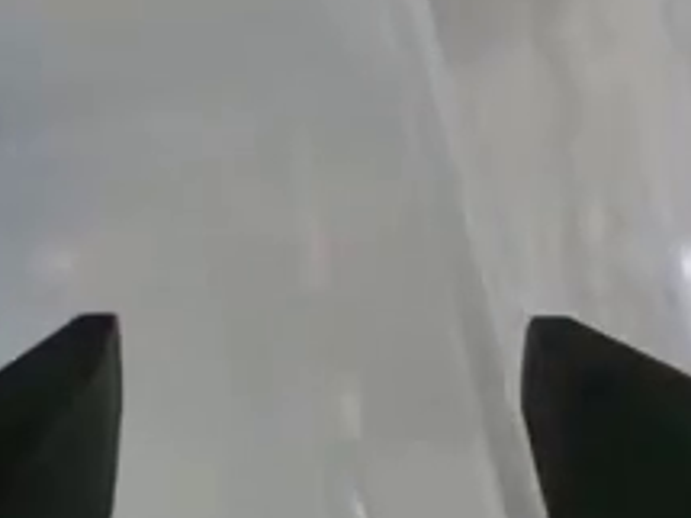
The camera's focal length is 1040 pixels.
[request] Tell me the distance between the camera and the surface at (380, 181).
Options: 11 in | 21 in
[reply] 11 in
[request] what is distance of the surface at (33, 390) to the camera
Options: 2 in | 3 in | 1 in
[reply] 3 in
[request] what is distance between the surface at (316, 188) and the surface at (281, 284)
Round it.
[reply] 1 in
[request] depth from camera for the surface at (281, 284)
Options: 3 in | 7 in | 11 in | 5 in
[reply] 11 in
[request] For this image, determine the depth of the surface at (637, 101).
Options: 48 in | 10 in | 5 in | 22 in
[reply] 10 in
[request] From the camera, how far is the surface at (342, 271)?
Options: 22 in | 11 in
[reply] 11 in
